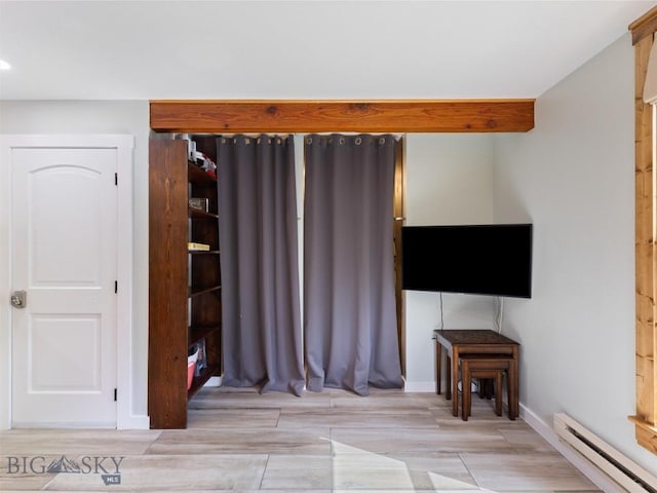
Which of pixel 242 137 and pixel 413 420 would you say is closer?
pixel 413 420

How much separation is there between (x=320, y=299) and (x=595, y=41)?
2.50 m

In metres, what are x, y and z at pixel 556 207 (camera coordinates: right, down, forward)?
(1.49, -0.25, 2.21)

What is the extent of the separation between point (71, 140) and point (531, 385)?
12.3ft

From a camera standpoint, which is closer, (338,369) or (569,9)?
(569,9)

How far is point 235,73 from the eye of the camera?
6.70 feet

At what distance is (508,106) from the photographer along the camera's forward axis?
2.45m

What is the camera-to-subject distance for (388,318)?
3047 millimetres

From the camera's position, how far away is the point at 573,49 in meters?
1.84

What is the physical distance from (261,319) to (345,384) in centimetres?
96

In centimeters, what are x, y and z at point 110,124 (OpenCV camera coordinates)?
(-157, -87, 245)

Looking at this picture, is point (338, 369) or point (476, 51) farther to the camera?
point (338, 369)

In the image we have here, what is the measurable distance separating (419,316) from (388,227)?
85cm

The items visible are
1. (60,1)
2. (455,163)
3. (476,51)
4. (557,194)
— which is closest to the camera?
(60,1)

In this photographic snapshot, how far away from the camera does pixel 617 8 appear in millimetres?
1518

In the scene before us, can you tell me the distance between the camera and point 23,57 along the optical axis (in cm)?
190

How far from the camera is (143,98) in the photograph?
241 cm

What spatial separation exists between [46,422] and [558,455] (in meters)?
3.46

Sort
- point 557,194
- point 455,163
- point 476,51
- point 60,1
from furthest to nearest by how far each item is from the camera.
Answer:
point 455,163
point 557,194
point 476,51
point 60,1

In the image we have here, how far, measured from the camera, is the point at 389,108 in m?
2.42

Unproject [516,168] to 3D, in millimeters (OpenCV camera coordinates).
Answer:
(1480, -609, 2674)

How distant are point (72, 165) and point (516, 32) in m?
2.90

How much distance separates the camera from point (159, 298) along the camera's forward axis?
7.89ft
